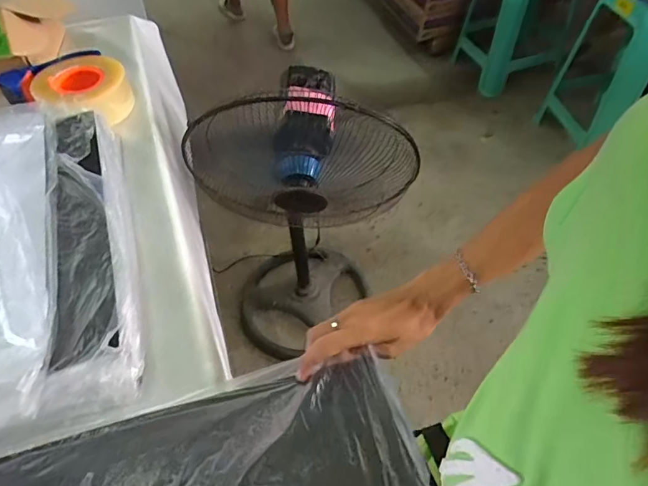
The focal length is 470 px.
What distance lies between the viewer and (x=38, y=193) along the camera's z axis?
532 mm

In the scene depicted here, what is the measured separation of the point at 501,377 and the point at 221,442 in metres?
0.232

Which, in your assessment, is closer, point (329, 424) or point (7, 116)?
point (329, 424)

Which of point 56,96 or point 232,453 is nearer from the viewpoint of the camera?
point 232,453

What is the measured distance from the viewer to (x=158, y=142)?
2.272ft

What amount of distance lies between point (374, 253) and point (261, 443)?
130.5 centimetres

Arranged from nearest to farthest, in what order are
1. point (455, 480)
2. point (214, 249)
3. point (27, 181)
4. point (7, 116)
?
point (455, 480)
point (27, 181)
point (7, 116)
point (214, 249)

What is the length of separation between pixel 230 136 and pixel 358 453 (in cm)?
76.7

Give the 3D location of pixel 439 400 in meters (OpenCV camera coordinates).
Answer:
(0.326, 0.442, 1.316)

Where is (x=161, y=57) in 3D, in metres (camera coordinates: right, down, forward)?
(-0.354, -0.405, 1.027)

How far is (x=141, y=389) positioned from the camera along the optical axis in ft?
1.415

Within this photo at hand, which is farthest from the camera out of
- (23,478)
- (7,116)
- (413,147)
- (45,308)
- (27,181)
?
(413,147)

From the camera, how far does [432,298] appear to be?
1.494 feet

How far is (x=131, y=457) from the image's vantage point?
368mm

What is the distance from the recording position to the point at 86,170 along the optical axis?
22.07 inches

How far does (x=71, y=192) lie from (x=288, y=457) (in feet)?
1.275

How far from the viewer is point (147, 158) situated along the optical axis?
2.158 ft

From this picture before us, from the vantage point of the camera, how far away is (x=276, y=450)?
14.80 inches

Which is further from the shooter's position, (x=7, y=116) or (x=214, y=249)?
(x=214, y=249)

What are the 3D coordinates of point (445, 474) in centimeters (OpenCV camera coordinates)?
(7.3, 13.9, 28.1)

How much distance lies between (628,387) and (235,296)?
1.442m

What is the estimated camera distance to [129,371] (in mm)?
413

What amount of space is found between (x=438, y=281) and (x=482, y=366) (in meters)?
1.046
